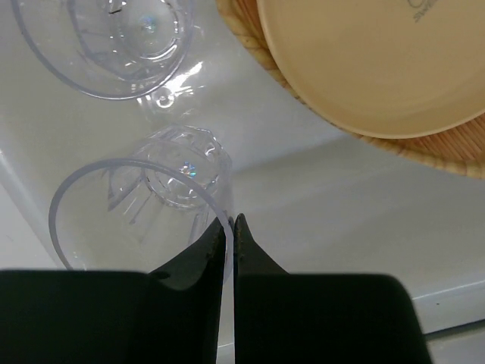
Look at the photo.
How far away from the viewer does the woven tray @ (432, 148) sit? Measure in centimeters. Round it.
22 cm
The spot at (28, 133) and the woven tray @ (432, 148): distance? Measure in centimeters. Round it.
33 cm
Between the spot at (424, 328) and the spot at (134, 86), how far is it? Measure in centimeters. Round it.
44 cm
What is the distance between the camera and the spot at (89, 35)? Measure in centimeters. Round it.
22 cm
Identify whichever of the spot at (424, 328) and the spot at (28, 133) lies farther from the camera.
The spot at (424, 328)
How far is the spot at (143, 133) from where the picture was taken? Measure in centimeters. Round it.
25 cm
